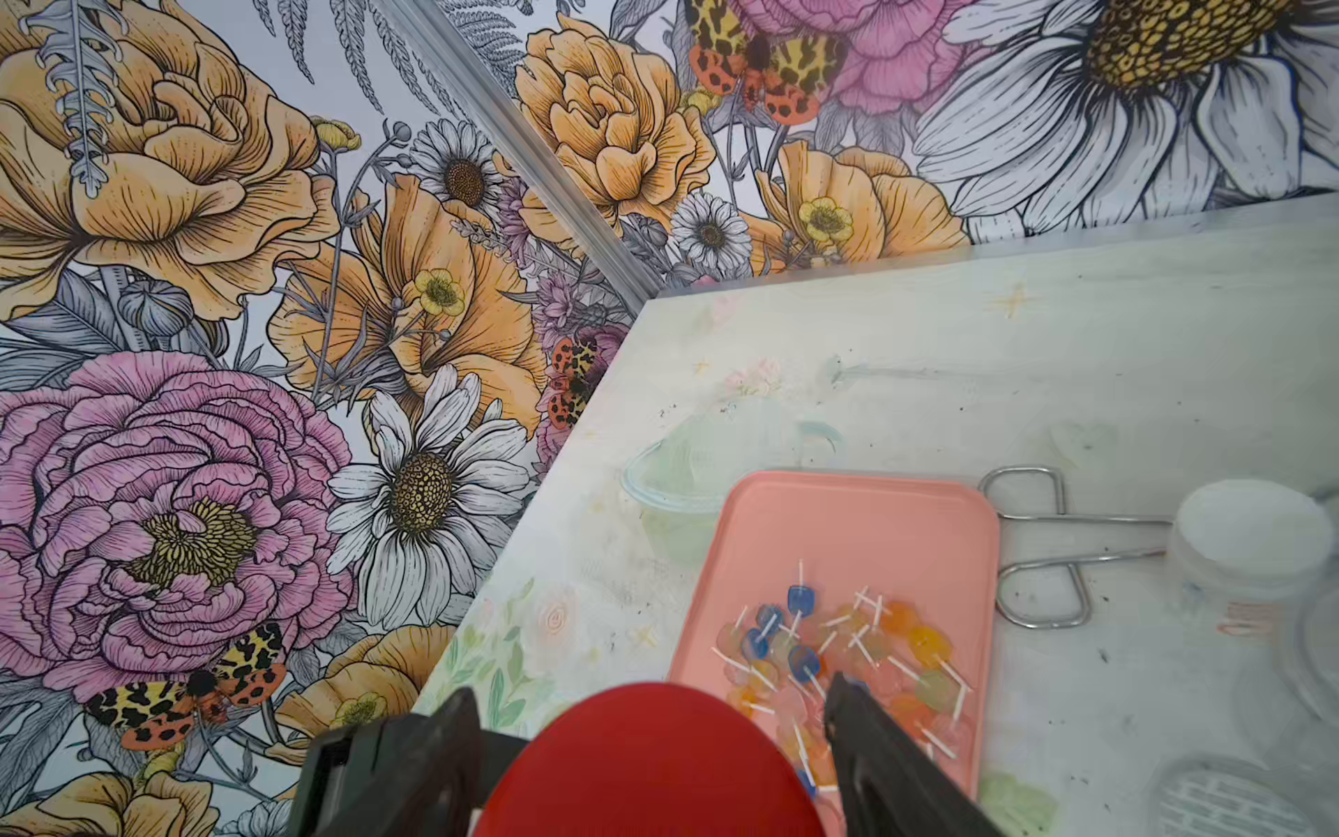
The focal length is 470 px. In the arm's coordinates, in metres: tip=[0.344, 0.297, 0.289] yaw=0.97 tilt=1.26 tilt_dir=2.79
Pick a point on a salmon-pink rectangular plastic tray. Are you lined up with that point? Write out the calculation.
Salmon-pink rectangular plastic tray: at (848, 482)
Going straight down, the gripper lands at: (668, 708)
Gap right in the picture ~ -0.005 m, ignoring height (the point only appears right of the landing spot because of the viewpoint)
Gap up in the picture ~ 0.211 m
Picture right, in the arm's axes = (cos(yaw), sin(yaw)) = (cos(0.97), sin(0.97)) = (0.565, 0.825)
Picture up, in the arm's axes = (-sin(yaw), cos(yaw)) = (-0.825, 0.565)
Move = gap right * picture right + gap up * picture up = -0.005 * (0.565, 0.825) + 0.211 * (-0.825, 0.565) = (-0.177, 0.115) m
New position = tip + move = (0.344, 0.297) + (-0.177, 0.115) = (0.167, 0.412) m
Distance to move = sqrt((-0.177)**2 + 0.115**2) = 0.211 m
Lined up (within 0.02 m)? 0.211 >= 0.02, so no
